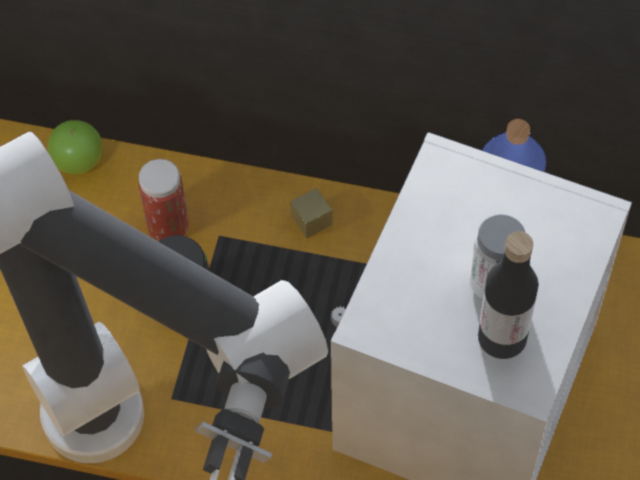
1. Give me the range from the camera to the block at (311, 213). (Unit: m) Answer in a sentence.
It's roughly 2.47 metres from the lens.
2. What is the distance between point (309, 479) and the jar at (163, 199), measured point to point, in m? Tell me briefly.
About 0.45 metres apart.
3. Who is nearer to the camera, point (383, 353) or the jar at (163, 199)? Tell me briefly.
Closer: point (383, 353)
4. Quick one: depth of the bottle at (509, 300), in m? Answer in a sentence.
The camera is 1.90 metres from the bottle at (509, 300).
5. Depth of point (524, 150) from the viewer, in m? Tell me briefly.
Roughly 2.24 metres from the viewpoint.
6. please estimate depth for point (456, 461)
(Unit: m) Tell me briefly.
About 2.19 metres from the camera.
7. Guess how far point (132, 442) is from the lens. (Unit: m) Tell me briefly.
Looks like 2.34 metres.
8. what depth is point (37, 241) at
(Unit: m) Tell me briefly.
Approximately 1.94 metres.
